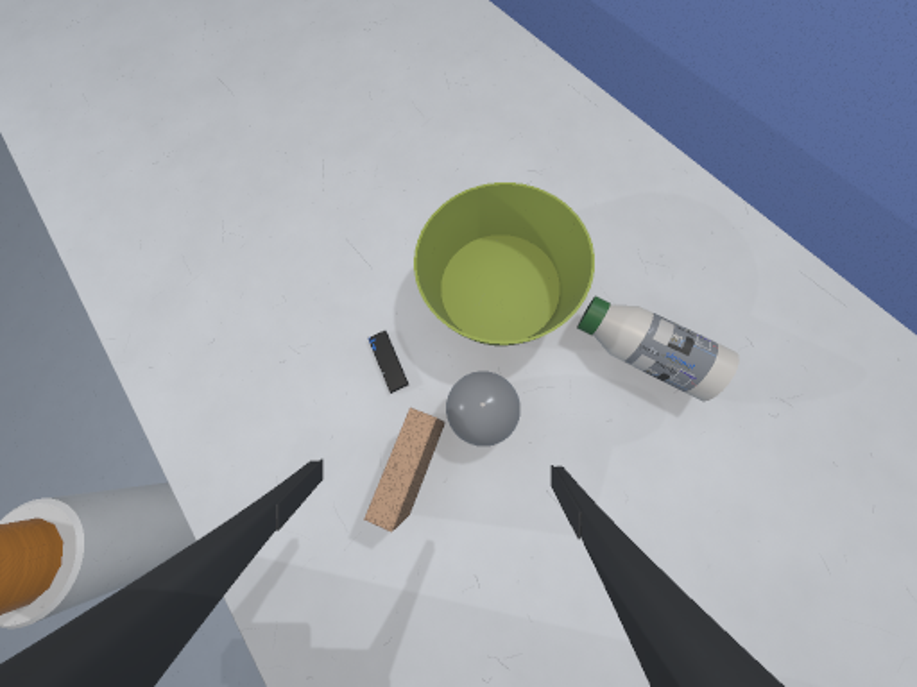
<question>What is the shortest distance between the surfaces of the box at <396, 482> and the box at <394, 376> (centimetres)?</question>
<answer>2.8</answer>
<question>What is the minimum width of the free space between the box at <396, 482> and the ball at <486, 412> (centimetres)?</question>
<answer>0.4</answer>
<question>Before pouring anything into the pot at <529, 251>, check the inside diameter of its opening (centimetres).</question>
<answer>13.3</answer>
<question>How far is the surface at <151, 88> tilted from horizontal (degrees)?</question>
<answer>0</answer>
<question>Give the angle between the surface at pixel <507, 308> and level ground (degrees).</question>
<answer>0</answer>
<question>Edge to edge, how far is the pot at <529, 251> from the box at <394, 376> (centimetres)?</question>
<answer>5.2</answer>
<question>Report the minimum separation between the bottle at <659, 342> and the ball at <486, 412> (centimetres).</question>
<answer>7.4</answer>
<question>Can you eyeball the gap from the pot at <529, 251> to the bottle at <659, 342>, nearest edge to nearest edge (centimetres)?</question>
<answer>1.2</answer>
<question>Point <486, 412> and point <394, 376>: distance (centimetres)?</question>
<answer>9.8</answer>
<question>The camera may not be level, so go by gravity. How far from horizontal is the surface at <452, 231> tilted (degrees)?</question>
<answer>76</answer>
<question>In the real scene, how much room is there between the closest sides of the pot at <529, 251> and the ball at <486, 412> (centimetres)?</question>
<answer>2.1</answer>
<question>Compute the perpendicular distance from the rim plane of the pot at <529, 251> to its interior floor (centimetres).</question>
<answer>5.3</answer>
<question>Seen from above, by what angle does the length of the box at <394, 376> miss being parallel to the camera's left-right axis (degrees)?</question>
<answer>65</answer>
